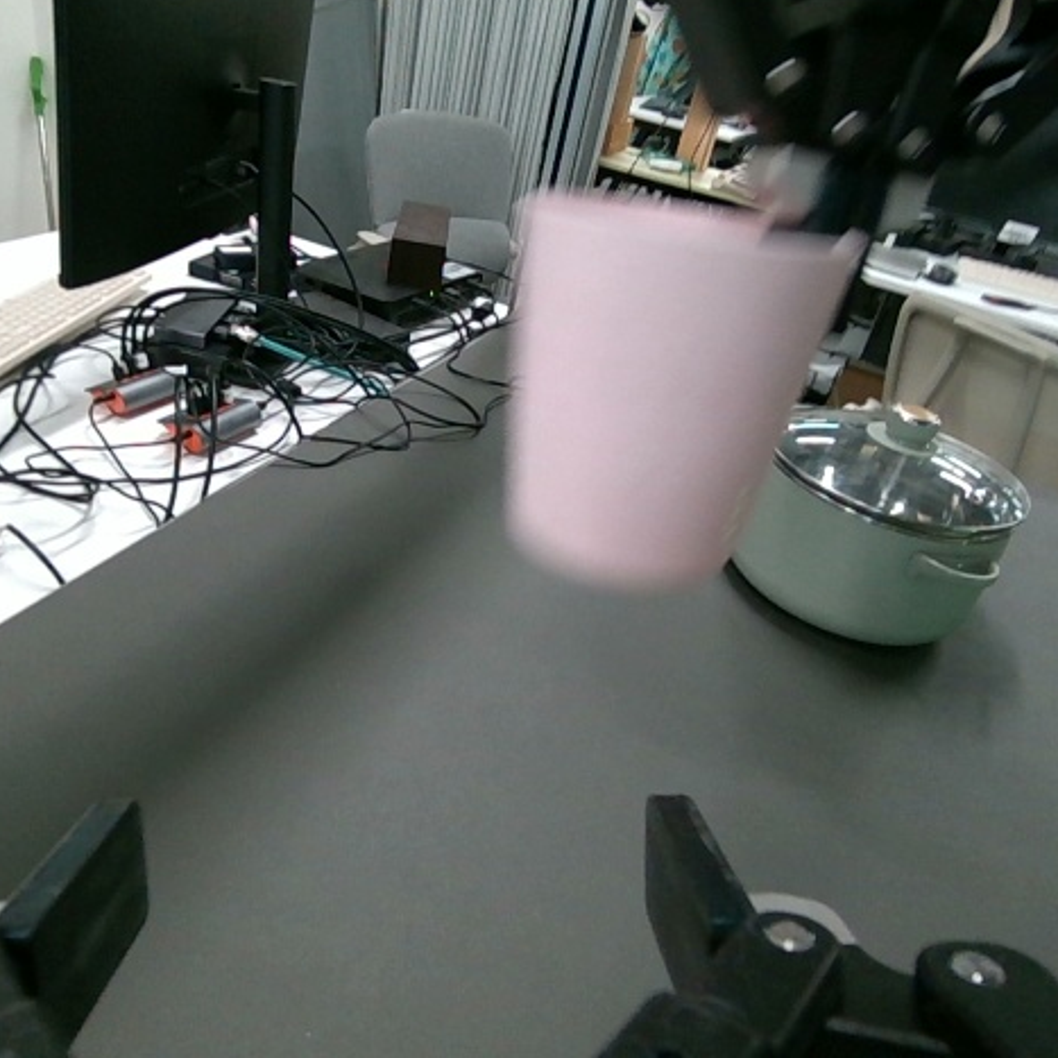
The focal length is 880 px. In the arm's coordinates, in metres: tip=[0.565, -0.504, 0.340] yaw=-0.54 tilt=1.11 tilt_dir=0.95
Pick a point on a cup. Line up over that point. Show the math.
Cup: at (673, 390)
Spot straight below the gripper: below the image
Offset right in the image ≈ 0.084 m
Offset up in the image ≈ 0.175 m
Image right, in the arm's axes = (cos(yaw), sin(yaw)) = (cos(-0.54), sin(-0.54)) = (0.858, -0.514)
Image up, in the arm's axes = (-sin(yaw), cos(yaw)) = (0.514, 0.858)
Move = offset right * image right + offset up * image up = 0.084 * (0.858, -0.514) + 0.175 * (0.514, 0.858) = (0.162, 0.107) m
Target = tip + move = (0.565, -0.504) + (0.162, 0.107) = (0.727, -0.397) m
Distance to move = sqrt(0.162^2 + 0.107^2) = 0.194 m
Lined up before the move (within 0.02 m)? 0.194 >= 0.02, so no
